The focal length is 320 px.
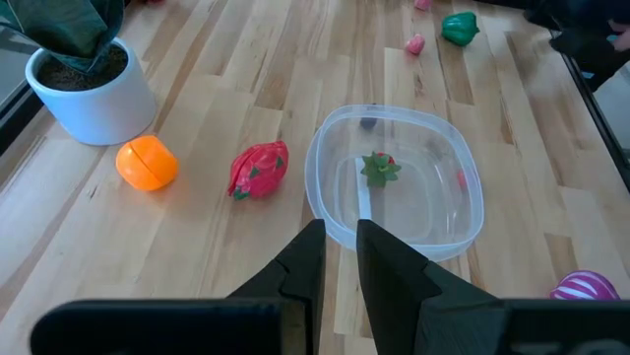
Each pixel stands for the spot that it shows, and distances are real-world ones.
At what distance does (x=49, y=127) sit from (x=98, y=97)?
107mm

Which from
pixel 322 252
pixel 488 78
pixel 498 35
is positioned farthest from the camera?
pixel 498 35

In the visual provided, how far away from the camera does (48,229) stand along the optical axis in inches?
11.50

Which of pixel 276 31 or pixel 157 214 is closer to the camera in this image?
pixel 157 214

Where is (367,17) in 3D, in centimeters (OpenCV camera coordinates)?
(8.5, -28.0, 54.0)

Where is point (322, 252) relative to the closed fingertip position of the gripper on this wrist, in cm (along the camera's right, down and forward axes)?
(-0.9, -0.1, -2.8)

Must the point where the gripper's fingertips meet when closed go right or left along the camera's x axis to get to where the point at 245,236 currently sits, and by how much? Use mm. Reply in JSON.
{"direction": "left", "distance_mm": 80}

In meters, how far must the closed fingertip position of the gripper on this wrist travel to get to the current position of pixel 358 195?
0.239

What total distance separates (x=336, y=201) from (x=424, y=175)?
113 millimetres

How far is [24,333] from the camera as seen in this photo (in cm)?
25.0

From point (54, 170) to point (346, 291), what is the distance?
1.043ft

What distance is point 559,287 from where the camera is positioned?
290 millimetres

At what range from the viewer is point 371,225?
10.1cm

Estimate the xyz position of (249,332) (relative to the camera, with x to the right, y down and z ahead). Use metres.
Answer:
(-0.008, 0.017, 0.036)

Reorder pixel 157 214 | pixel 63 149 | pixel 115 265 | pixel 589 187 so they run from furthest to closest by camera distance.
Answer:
pixel 589 187 → pixel 63 149 → pixel 157 214 → pixel 115 265

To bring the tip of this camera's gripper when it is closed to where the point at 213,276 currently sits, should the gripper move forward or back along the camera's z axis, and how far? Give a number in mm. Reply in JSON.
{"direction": "forward", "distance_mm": 178}

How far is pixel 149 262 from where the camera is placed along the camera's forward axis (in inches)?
11.30

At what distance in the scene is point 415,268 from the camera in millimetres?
71

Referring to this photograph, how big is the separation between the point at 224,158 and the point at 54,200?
0.166 metres

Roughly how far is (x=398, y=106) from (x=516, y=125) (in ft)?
0.547

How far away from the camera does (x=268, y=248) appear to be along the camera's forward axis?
30.7 centimetres

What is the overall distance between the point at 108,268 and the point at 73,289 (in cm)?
2.9

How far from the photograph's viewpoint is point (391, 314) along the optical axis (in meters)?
0.074

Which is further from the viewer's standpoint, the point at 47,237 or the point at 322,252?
the point at 47,237

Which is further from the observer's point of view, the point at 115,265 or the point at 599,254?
the point at 599,254

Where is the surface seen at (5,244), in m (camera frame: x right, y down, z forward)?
(-0.278, 0.055, 0.281)

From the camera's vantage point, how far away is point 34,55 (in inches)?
12.04
